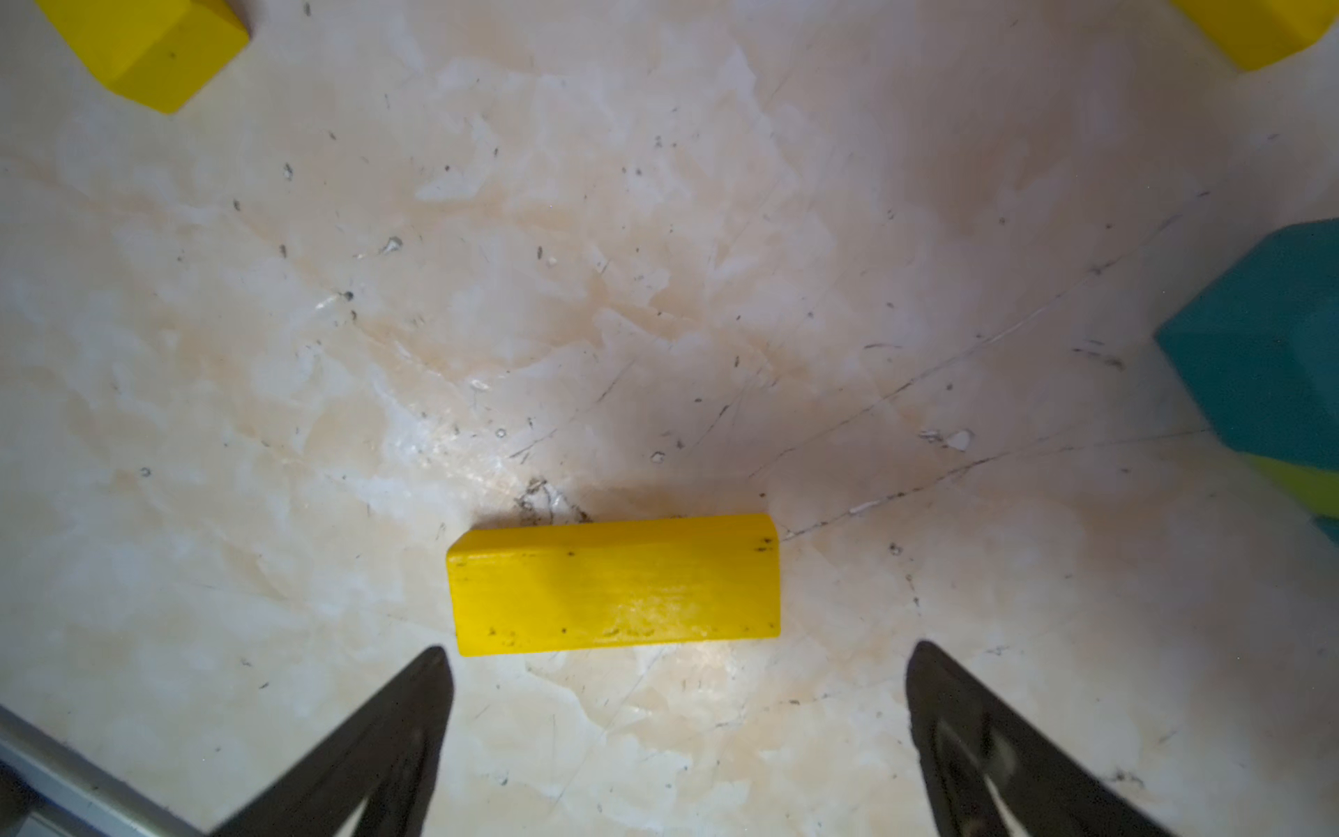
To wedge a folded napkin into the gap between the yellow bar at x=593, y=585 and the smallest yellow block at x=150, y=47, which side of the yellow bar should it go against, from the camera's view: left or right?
left
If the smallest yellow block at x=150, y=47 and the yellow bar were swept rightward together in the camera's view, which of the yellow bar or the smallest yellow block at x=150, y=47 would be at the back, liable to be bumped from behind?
the smallest yellow block
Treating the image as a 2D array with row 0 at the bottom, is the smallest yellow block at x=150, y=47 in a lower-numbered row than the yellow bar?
no
